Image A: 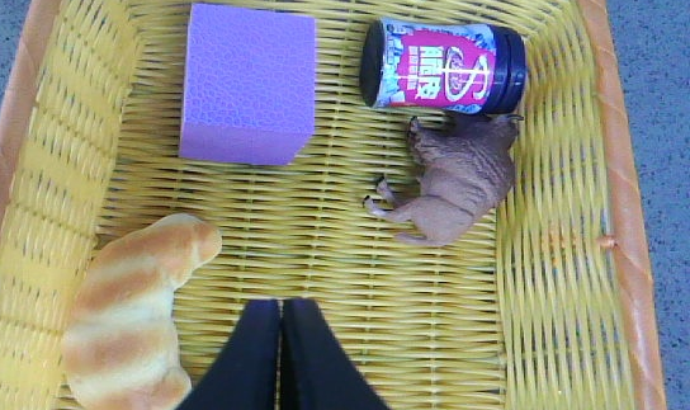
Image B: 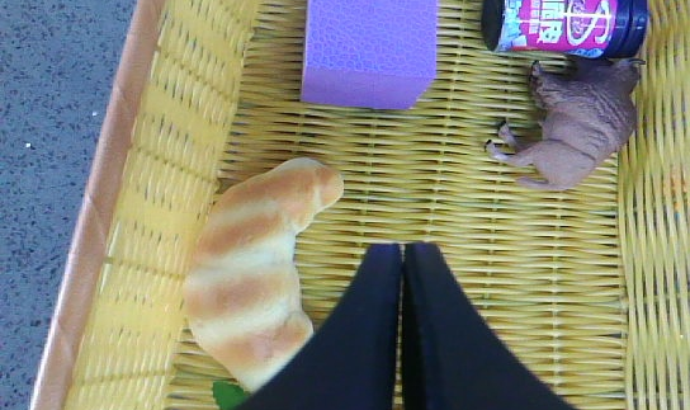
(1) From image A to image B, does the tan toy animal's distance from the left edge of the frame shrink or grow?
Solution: grow
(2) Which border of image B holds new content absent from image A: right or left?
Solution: left
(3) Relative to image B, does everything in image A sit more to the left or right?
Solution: left
